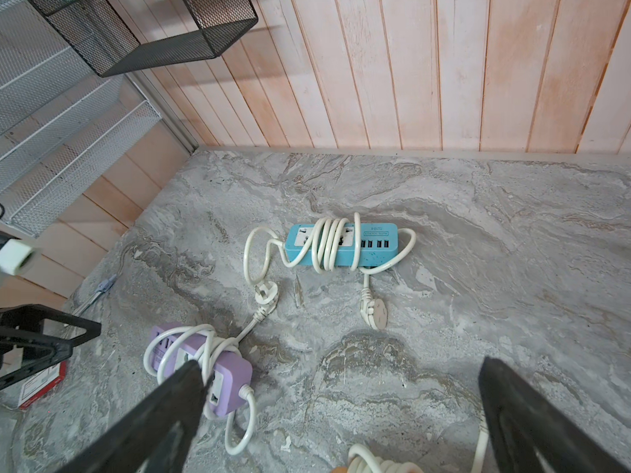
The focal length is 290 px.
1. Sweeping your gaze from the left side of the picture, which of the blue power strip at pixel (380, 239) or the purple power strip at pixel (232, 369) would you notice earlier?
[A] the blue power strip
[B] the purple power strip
[B]
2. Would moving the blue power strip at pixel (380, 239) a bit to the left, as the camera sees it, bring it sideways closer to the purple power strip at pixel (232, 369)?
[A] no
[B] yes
[B]
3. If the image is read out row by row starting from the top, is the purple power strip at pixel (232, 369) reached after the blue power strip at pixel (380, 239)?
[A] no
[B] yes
[B]
